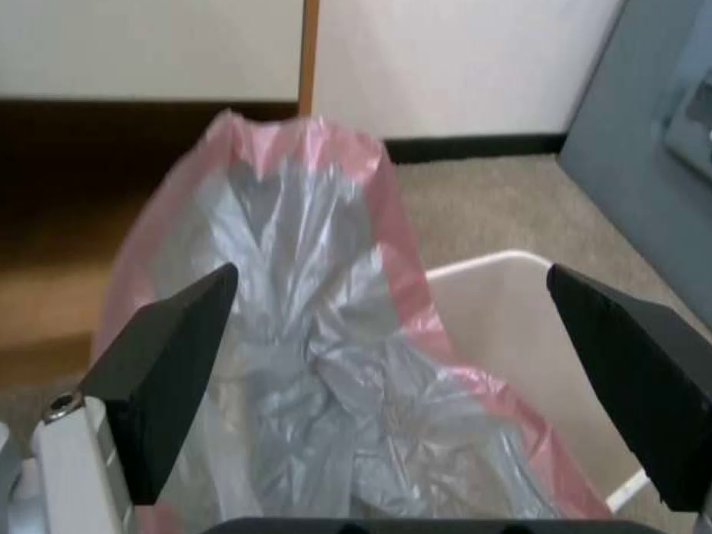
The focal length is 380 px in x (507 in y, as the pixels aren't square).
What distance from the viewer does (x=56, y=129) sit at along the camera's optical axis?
548 millimetres

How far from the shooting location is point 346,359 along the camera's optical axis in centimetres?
19.5

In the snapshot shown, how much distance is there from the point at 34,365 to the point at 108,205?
0.182 m

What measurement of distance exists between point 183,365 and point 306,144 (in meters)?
0.137

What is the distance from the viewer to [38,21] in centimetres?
25.5

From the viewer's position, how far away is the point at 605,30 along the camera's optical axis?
0.902 m

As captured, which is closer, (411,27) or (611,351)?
(611,351)

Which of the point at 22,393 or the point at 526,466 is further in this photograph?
the point at 22,393

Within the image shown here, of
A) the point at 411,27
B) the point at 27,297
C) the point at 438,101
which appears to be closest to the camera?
the point at 27,297

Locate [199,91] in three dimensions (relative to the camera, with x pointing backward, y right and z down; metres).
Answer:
(-0.318, -0.132, -0.111)

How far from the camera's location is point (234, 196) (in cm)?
18.8

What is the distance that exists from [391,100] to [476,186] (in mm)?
266

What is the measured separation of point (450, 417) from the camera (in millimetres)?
189

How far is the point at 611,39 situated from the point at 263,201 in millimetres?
1039

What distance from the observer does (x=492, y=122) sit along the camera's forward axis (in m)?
0.920

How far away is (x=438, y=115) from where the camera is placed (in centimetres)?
84.4

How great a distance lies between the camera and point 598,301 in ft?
0.322

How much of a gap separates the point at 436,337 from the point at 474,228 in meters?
0.607

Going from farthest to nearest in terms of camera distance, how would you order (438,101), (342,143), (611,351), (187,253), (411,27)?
1. (438,101)
2. (411,27)
3. (342,143)
4. (187,253)
5. (611,351)

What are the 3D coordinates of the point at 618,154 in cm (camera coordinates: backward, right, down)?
(-89.9, 63.4, -20.4)

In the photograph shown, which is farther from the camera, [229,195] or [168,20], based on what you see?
[168,20]

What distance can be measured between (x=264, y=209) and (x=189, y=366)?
0.109 m

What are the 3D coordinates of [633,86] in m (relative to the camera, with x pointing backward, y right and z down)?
(-0.854, 0.636, -0.311)
